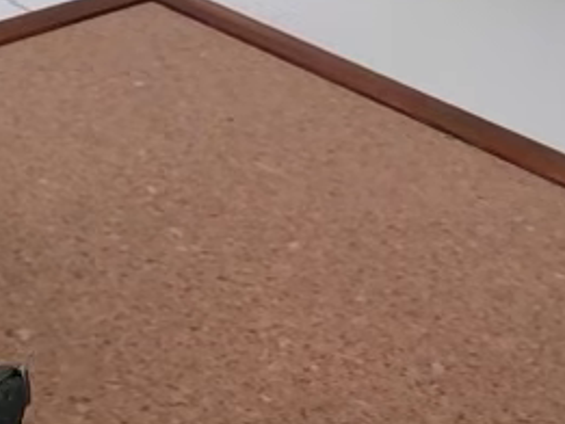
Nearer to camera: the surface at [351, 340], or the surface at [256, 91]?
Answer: surface at [351, 340]
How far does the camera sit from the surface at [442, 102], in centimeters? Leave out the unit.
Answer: 35
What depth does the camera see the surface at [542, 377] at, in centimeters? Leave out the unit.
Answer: 22
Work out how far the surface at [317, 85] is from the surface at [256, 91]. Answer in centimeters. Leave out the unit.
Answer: 3
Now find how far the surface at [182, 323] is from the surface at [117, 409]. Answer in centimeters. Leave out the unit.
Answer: 4
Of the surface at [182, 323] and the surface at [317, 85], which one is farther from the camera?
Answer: surface at [317, 85]
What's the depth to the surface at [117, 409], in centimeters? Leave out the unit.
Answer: 20
